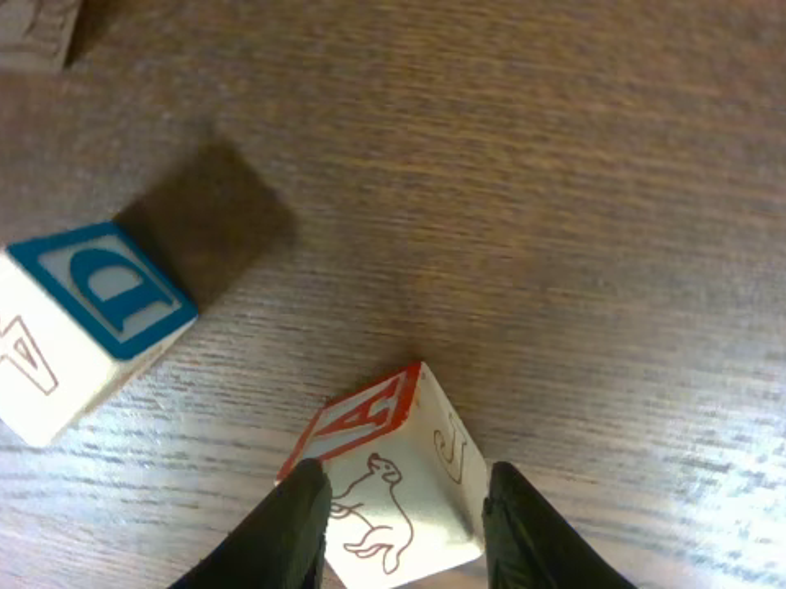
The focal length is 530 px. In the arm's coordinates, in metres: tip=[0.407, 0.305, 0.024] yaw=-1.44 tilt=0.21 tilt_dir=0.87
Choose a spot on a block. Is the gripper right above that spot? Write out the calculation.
Block: at (71, 313)
Where the gripper would land: (401, 487)
Error right in the image ≈ -0.061 m
Error up in the image ≈ 0.029 m
Image right, in the arm's axes = (cos(yaw), sin(yaw)) = (cos(-1.44), sin(-1.44)) = (0.130, -0.991)
Image up, in the arm's axes = (-sin(yaw), cos(yaw)) = (0.991, 0.130)
Move = error right · image right + error up · image up = -0.061 · (0.130, -0.991) + 0.029 · (0.991, 0.130) = (0.021, 0.064) m
Target = tip + move = (0.407, 0.305) + (0.021, 0.064) = (0.428, 0.369) m
Distance to move = √(0.021² + 0.064²) = 0.067 m
Lined up (within 0.02 m)? 0.067 ≥ 0.02, so no
